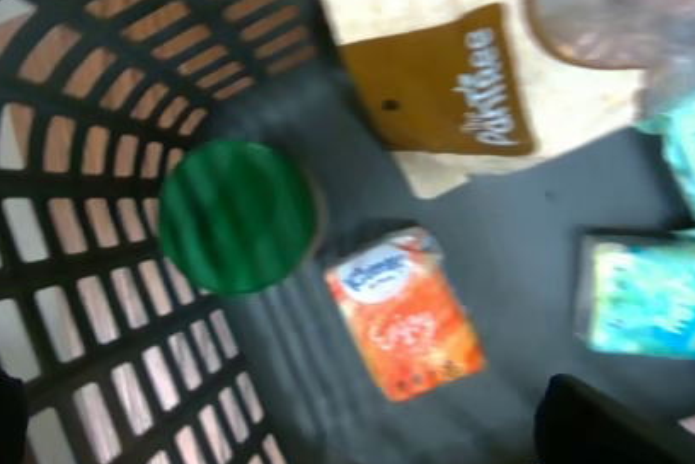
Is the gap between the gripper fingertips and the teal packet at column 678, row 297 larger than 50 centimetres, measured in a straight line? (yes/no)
No
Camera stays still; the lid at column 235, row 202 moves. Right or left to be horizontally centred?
right
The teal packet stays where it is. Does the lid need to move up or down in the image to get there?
down
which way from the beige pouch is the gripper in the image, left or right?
left
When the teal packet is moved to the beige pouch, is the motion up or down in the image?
up
